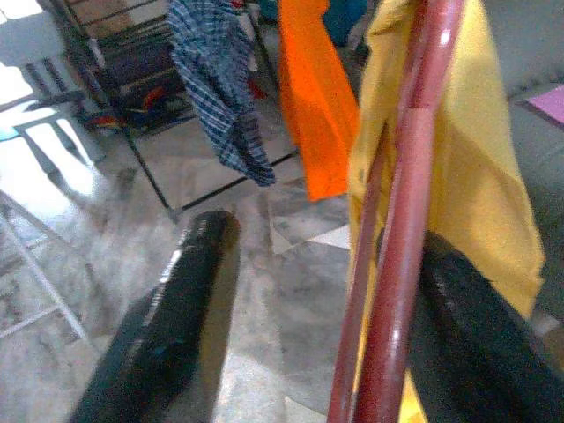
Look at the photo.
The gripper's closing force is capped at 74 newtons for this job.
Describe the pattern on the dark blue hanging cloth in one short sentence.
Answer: The dark blue cloth has a checked pattern of lighter lines.
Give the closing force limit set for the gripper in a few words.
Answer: 74 newtons
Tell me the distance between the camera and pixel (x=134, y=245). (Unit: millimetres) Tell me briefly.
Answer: Roughly 1217 mm.
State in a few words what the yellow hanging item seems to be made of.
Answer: Woven fabric
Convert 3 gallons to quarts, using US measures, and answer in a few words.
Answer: 12 quarts
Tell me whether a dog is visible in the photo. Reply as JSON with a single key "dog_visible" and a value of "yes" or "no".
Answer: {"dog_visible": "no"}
